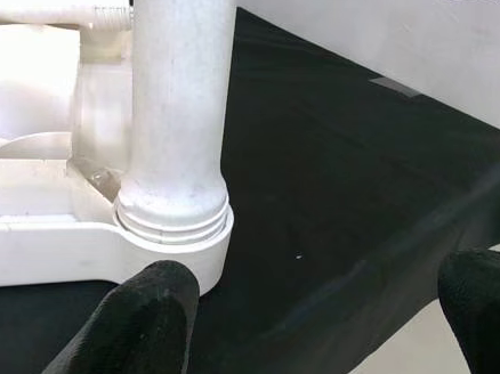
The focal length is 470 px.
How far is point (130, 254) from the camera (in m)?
0.27
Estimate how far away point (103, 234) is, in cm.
26.2
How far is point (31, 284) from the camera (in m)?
0.27
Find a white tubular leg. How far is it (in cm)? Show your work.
Location: (172, 197)
Endpoints: (134, 96), (225, 100)
Size in the image = √((225 - 134)² + (100 - 96)²) = 91 px
Real size ≈ 4.5 cm
Distance from the camera = focal length × real size / size in the image = 470 × 4.5 / 91 = 23.2 cm
